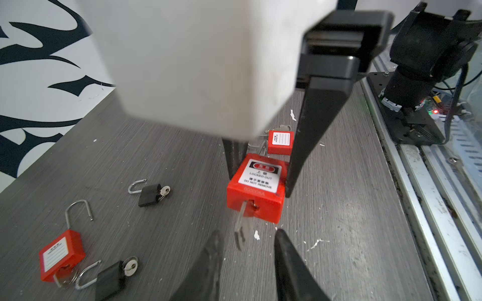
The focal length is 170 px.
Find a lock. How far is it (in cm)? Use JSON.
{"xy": [61, 255], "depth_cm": 22.6}
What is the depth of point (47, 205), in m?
0.303
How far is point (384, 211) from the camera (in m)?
0.231
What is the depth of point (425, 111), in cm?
30.7
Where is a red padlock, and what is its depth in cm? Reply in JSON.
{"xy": [256, 184], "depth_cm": 11.5}
